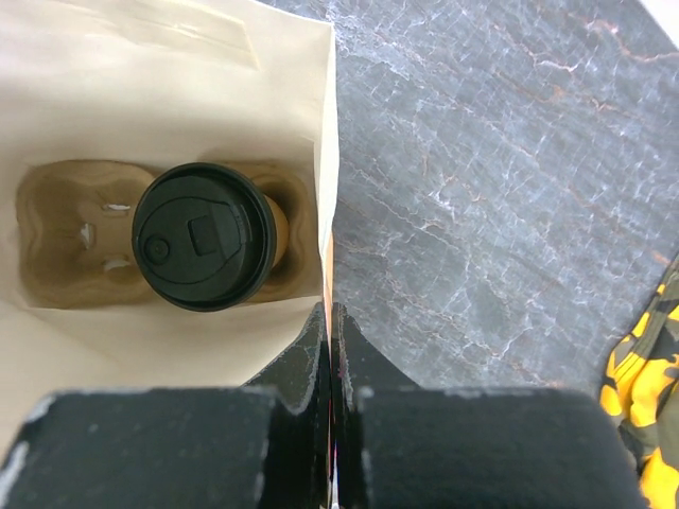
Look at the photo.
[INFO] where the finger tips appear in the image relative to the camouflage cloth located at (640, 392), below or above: above
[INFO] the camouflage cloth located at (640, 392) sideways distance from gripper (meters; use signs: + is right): 0.283
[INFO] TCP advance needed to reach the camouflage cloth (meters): 0.067
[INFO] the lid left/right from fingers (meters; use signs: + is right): -0.070
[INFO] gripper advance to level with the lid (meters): 0.077
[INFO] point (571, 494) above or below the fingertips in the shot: below
